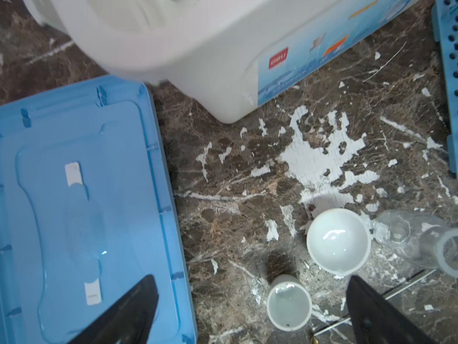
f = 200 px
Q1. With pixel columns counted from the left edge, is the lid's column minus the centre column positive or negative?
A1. negative

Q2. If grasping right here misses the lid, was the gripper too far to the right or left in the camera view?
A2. right

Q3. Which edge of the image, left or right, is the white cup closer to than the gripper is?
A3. right

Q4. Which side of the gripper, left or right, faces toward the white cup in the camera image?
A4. right

